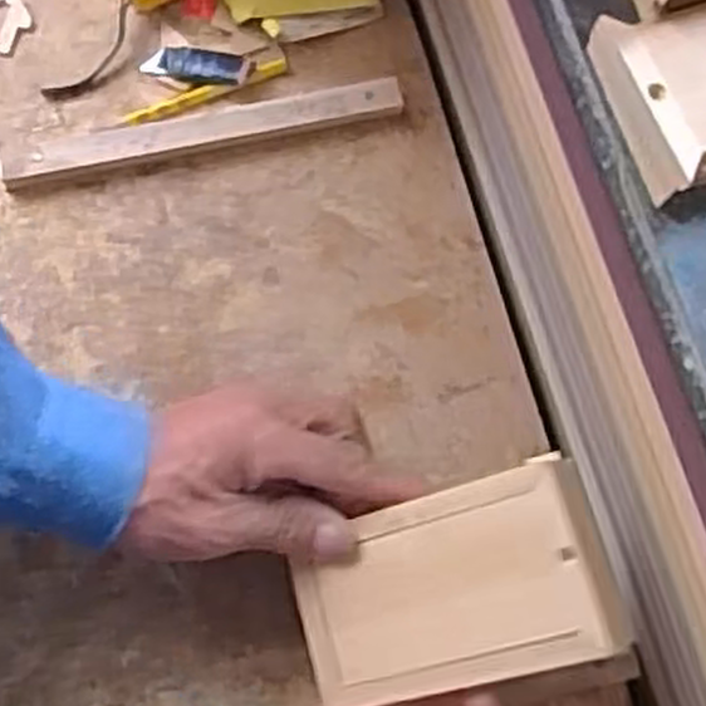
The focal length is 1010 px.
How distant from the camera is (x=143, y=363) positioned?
53.2 centimetres

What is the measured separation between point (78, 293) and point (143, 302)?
1.43 inches

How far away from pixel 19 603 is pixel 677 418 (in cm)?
31.5

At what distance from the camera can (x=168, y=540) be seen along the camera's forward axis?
43.1 centimetres

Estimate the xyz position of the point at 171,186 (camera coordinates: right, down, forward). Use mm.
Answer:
(-104, -96, 564)

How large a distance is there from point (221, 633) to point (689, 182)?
29.9 centimetres

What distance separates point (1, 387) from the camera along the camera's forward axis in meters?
0.406

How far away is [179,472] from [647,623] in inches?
9.31

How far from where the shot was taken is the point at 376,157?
22.83 inches

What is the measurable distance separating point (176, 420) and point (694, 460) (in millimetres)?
213

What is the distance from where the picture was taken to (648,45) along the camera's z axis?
0.393 m

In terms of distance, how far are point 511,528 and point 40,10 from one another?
409 millimetres

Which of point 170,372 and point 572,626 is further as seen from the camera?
point 170,372

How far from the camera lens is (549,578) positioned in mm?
427

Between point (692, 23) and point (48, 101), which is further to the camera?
point (48, 101)

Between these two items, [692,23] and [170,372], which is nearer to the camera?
[692,23]

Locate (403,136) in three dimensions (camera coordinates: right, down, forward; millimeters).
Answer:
(29, -128, 586)

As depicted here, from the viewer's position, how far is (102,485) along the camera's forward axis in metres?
0.422

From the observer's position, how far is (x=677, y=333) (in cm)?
40.5

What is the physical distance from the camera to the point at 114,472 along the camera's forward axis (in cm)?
42.5

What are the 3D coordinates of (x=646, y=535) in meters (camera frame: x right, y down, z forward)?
(0.137, 0.084, 0.507)
